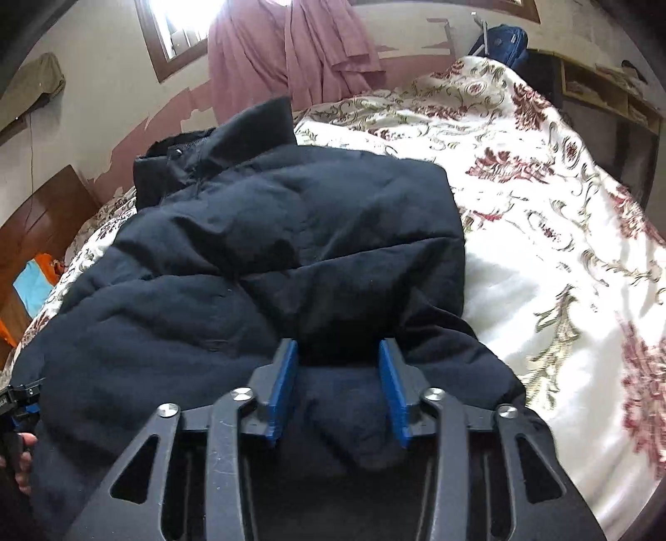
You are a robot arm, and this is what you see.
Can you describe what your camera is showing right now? A dark padded jacket is spread out on a bed in a room with peeling walls, with my gripper's jaws in front of it.
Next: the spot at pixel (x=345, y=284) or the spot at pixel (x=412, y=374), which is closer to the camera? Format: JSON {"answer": "spot at pixel (x=412, y=374)"}
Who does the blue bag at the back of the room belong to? I can't tell who owns it from this picture.
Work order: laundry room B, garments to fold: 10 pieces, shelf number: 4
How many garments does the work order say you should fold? 10 pieces
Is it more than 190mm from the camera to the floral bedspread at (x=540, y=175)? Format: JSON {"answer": true}
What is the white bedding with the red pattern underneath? It is under the dark padded jacket.
